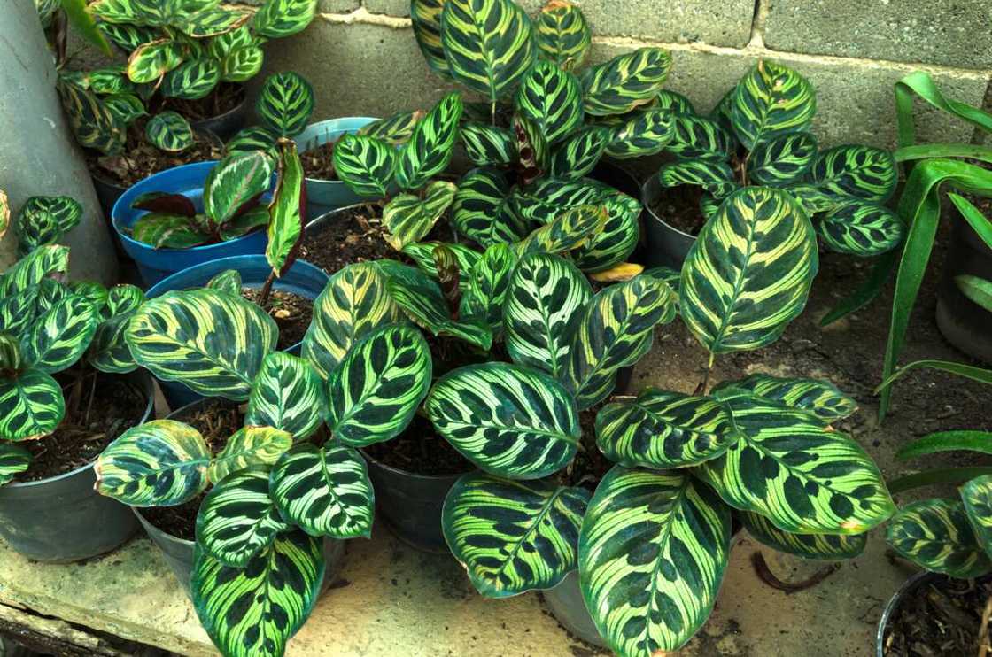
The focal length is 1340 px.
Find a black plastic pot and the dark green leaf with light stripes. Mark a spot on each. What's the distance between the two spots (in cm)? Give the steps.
Black plastic pot: pixel (662, 232), depth ≈ 119.3 cm
Dark green leaf with light stripes: pixel (749, 271), depth ≈ 89.9 cm
Gap in the image plane ≈ 5.2 cm
Depth gap = 119.3 − 89.9 = 29.4 cm
Distance = √(gap in the image plane² + depth gap²) = √(5.2² + 29.4²) = 29.9 cm
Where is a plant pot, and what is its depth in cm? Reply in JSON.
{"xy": [184, 546], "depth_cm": 93.2}
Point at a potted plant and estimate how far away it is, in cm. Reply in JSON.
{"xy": [769, 161], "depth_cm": 117.8}
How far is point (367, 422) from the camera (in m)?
0.896
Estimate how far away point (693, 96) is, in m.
1.279
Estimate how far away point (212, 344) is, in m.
0.935
